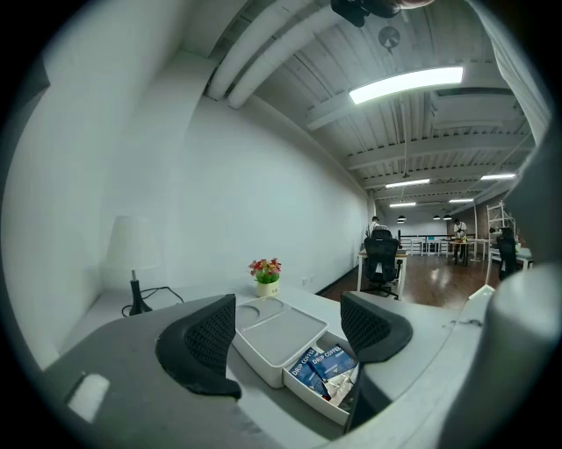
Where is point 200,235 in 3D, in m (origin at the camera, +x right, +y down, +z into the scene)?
(-0.627, 0.078, 0.914)

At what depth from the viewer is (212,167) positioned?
972 millimetres

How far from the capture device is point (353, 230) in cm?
316.4

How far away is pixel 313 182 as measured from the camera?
193.0 cm

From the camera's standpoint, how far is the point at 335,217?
2.44 m

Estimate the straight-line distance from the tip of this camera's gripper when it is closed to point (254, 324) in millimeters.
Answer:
301

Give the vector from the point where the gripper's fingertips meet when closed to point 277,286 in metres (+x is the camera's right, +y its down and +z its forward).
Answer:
(-0.035, 0.271, 0.555)

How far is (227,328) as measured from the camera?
7.0 centimetres

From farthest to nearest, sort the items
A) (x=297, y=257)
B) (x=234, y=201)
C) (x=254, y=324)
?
(x=297, y=257) > (x=234, y=201) > (x=254, y=324)

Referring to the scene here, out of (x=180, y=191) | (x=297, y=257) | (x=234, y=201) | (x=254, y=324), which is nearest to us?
(x=254, y=324)

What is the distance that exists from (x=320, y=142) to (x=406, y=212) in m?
4.57

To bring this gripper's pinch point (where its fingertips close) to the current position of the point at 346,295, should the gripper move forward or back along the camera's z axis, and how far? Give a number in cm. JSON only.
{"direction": "back", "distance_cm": 3.1}

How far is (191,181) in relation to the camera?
0.86 m

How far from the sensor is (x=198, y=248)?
0.90 meters

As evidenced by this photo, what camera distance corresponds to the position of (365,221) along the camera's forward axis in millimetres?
4127

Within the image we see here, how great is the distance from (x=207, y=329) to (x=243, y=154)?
1.38 m

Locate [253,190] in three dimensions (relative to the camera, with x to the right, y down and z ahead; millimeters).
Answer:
(-287, -335, 1240)

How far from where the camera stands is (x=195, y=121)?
830mm

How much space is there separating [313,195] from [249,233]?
3.791 feet

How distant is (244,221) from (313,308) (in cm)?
90.7

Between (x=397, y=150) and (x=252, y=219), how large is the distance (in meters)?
3.14

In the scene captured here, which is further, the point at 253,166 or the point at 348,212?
the point at 348,212

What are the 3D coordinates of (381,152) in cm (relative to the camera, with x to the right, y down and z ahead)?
(211.9, -158.1, 225.4)

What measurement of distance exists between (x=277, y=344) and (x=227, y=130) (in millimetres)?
1503

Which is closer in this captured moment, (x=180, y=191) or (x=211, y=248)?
(x=180, y=191)

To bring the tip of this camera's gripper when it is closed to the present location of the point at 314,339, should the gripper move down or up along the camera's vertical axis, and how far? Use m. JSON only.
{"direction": "down", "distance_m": 0.219}
